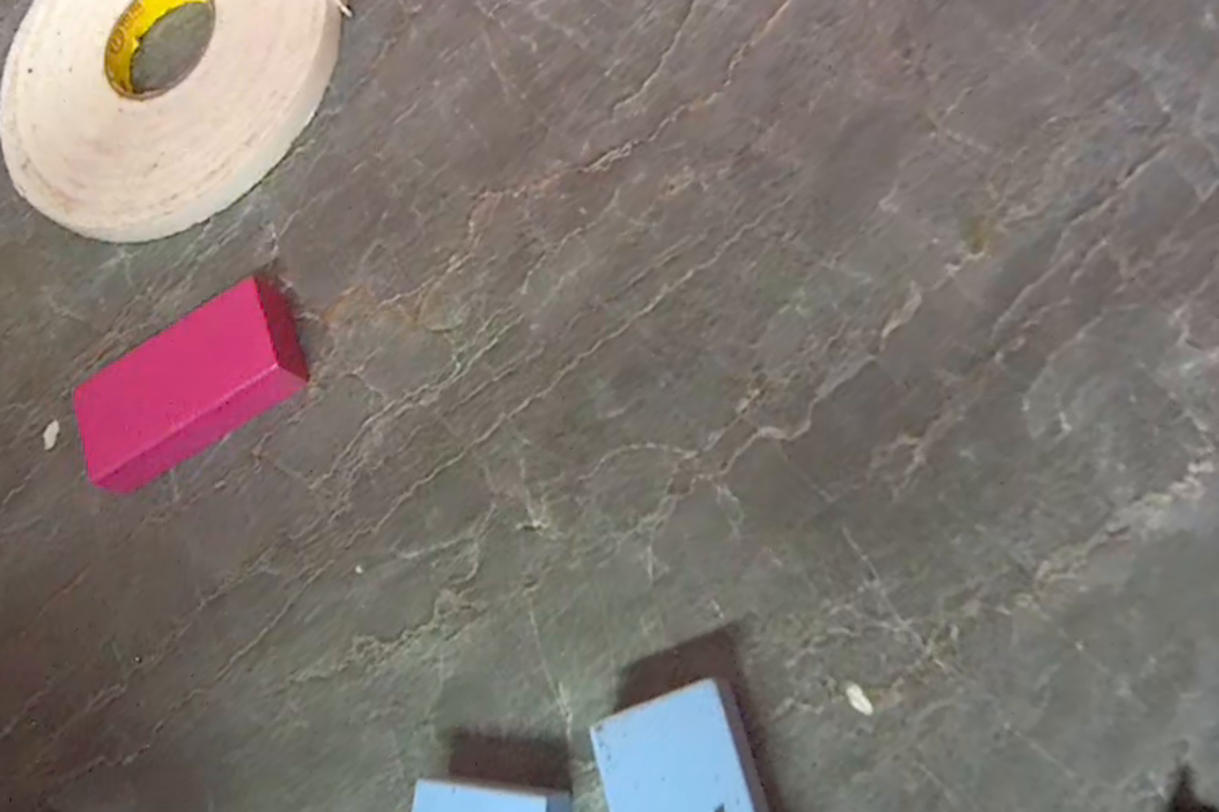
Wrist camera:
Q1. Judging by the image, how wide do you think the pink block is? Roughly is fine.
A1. About 3 cm across.

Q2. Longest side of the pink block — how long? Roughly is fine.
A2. About 6 cm.

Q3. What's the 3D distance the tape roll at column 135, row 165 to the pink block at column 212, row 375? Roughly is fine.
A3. Roughly 8 cm in a straight line.

